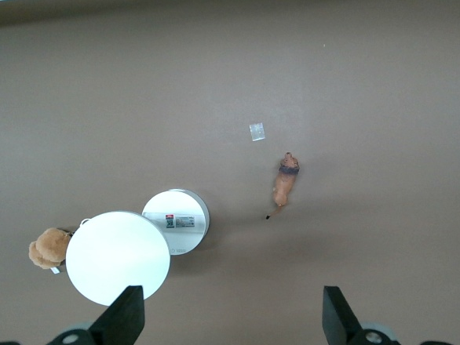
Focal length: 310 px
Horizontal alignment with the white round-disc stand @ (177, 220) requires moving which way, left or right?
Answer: left
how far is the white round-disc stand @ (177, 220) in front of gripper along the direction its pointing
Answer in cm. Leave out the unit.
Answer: 37.9
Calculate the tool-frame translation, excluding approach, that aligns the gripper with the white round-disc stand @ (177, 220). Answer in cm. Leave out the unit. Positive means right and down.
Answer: -12.8, 4.7
